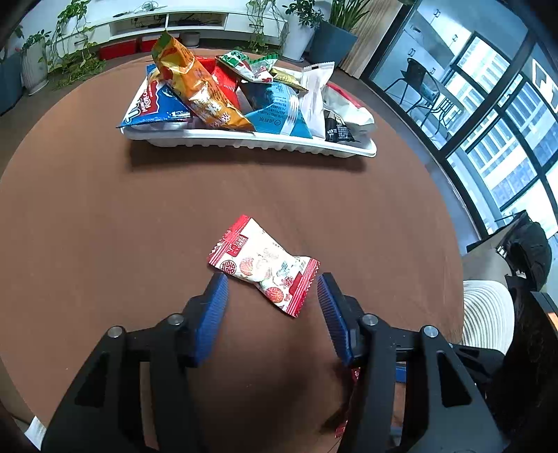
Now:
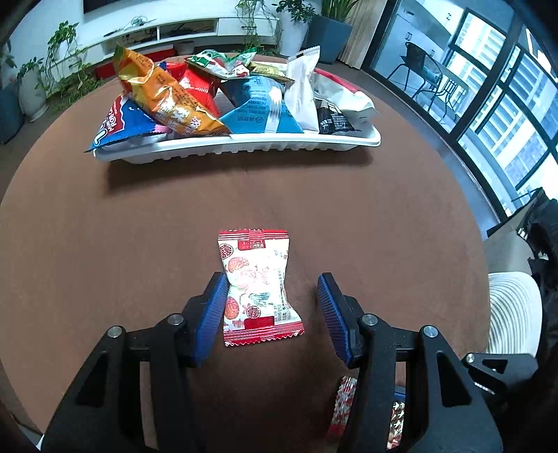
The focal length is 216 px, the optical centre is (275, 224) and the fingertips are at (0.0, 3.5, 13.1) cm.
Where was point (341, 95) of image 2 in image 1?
[346, 108]
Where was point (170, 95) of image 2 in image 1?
[206, 88]
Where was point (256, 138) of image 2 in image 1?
[272, 138]
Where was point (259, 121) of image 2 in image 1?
[277, 123]
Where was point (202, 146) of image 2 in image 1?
[225, 138]
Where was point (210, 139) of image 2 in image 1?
[234, 133]
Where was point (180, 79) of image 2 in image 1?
[211, 74]
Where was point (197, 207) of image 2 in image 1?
[217, 192]
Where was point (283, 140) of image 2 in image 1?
[294, 143]
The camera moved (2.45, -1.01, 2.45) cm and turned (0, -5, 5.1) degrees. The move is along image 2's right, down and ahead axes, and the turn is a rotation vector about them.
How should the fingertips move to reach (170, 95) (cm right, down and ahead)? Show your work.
Same point in image 1: (206, 88)
Lens distortion: too large to triangulate
Depth by eye ≈ 12.7 cm
Right of the camera ≈ -7.9 cm
Down from the camera ≈ -9.7 cm
Offset = (right, down, depth) - fingertips = (-7.9, -9.7, 12.7) - (0.0, 3.5, 13.1) = (-7.9, -13.2, -0.4) cm
Between the fingers? no
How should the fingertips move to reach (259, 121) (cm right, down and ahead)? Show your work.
Same point in image 1: (277, 123)
Lens distortion: small
With the camera's turn undone = (277, 123) rotated by (0, 5, -5.1) degrees = (287, 122)
Shift in x = 287 - 259 = 28 px
Pixels from centre = 287 - 275 = 12 px
Depth = (focal length × move right - pixels from centre × move ahead) / shift = (216 × 2.45 - 12 × 2.45) / 28 = (529.2 - 29.4) / 28 = 499.8 / 28 = 17.9 cm
Right of the camera ≈ -1.5 cm
Down from the camera ≈ -9.3 cm
Offset = (right, down, depth) - fingertips = (-1.5, -9.3, 17.9) - (0.0, 3.5, 13.1) = (-1.5, -12.8, 4.8) cm
Between the fingers? no
